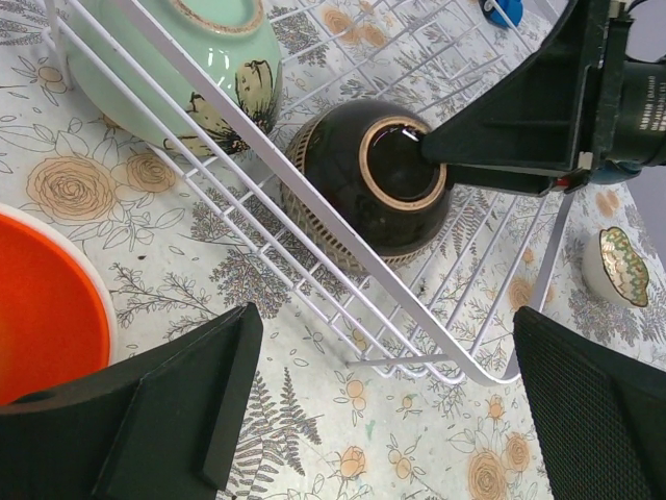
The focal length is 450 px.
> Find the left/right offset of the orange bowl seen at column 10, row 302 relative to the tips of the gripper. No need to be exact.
Close to 15 cm to the left.
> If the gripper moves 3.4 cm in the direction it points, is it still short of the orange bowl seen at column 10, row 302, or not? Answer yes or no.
No.
